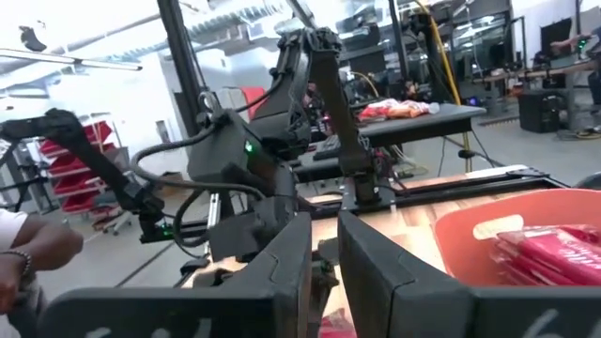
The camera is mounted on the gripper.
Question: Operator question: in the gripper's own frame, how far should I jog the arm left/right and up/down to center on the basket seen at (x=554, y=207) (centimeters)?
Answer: right 27.6 cm / down 10.1 cm

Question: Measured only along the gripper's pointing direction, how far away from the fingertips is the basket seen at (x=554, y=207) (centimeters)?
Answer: 20.6 cm

